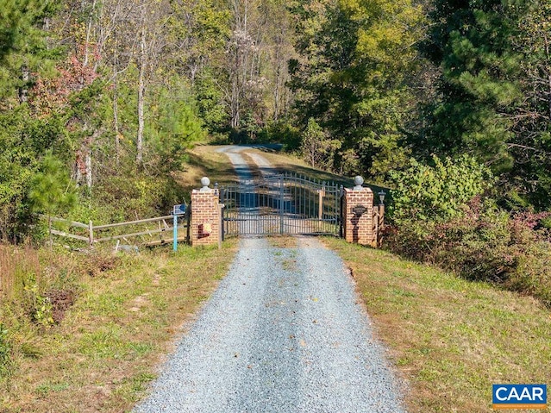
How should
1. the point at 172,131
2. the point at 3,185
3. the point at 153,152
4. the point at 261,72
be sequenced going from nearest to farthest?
the point at 3,185, the point at 153,152, the point at 172,131, the point at 261,72

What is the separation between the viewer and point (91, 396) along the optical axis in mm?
7213

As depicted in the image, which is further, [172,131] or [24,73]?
[172,131]

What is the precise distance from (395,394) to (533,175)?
14585 millimetres

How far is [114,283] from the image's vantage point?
41.7 ft

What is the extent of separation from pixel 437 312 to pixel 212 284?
15.8 ft

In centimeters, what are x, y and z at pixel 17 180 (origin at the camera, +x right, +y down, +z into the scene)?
(-642, -64, 1442)

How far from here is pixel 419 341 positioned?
30.2 feet

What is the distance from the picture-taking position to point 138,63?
27.1 metres

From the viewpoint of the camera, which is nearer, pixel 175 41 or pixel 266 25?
pixel 175 41

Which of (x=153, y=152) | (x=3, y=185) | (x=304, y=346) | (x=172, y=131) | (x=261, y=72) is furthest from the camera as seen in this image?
(x=261, y=72)

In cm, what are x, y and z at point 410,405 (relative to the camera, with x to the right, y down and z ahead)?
(164, 243, 706)

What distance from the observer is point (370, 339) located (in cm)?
935

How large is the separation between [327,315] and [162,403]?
13.7ft

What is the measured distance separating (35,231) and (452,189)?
11.5m

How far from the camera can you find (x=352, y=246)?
56.4 ft

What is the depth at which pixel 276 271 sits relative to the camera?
45.8ft

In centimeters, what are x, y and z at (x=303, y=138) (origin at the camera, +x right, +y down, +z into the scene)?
(198, -489, 4159)

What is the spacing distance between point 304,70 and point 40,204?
29.7m

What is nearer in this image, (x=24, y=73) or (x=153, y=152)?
(x=24, y=73)

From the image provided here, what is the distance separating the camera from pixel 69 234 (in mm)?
16942

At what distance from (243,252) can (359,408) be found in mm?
9519

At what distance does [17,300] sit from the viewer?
967 cm
